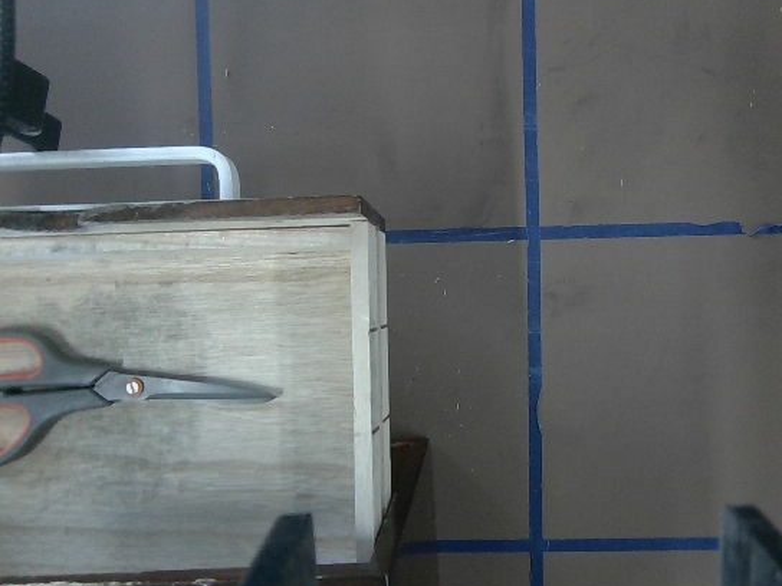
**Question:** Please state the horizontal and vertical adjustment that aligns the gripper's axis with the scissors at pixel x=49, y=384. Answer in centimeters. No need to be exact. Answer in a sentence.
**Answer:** It's 25 centimeters to the left and 2 centimeters down in the gripper's frame.

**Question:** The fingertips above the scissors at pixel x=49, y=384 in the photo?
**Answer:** No.

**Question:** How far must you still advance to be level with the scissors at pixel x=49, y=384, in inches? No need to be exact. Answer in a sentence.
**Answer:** For the fingertips to be even with the scissors at pixel x=49, y=384, the arm must advance 9 inches.

